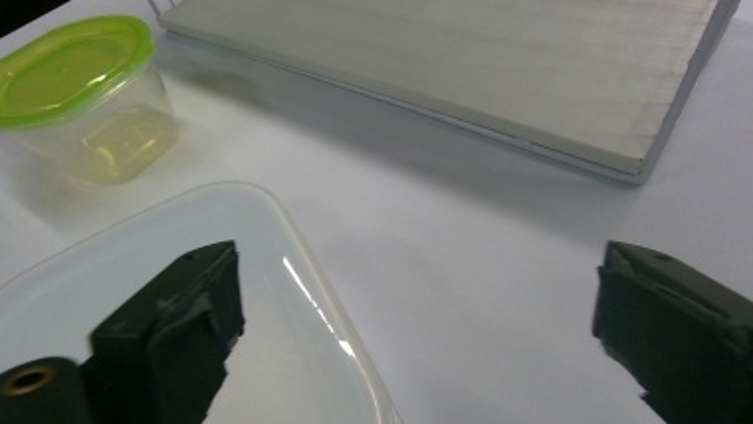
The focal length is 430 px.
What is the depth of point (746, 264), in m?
0.172
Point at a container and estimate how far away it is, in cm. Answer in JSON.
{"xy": [72, 94], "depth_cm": 22.1}
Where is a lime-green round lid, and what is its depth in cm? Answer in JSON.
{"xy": [48, 82], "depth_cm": 23.5}
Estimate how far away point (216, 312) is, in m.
0.081
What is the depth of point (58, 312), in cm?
21.9
